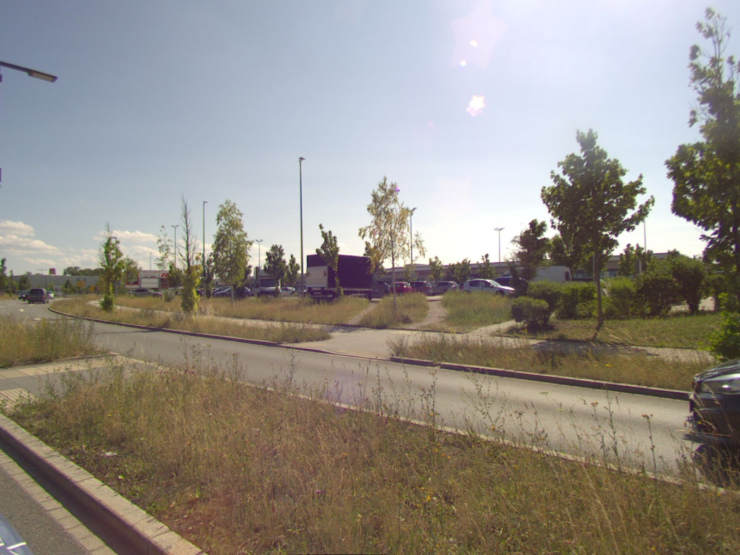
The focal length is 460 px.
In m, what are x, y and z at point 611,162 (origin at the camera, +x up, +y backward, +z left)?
(3.47, -14.74, -7.47)

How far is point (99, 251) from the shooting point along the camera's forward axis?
86.1 ft

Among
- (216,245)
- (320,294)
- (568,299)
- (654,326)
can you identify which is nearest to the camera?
(654,326)

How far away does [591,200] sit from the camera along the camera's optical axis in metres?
16.7

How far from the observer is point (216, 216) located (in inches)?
1152

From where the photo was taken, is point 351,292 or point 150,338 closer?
point 150,338

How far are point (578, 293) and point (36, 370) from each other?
1780 cm

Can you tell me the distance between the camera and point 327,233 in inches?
1180

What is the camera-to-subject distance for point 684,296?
60.3 ft

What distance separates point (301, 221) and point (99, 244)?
13.7 m

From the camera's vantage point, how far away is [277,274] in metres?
35.9

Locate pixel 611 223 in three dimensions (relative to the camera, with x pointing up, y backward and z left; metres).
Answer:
(1.75, -15.75, -7.98)

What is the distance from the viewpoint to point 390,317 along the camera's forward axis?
18958 millimetres

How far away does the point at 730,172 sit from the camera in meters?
7.85

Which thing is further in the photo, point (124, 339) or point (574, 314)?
point (574, 314)

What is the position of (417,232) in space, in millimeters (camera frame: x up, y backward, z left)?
(1948, -20574, -2101)

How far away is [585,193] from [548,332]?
4475 mm

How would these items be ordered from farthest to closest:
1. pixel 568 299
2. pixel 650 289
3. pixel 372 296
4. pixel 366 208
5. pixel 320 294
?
pixel 372 296
pixel 320 294
pixel 366 208
pixel 568 299
pixel 650 289

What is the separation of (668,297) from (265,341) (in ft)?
47.3

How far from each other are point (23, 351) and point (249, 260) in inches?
832

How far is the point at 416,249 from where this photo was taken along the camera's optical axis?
2085cm

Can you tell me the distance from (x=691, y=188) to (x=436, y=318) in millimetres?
15587

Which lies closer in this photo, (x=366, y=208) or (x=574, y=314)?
(x=574, y=314)
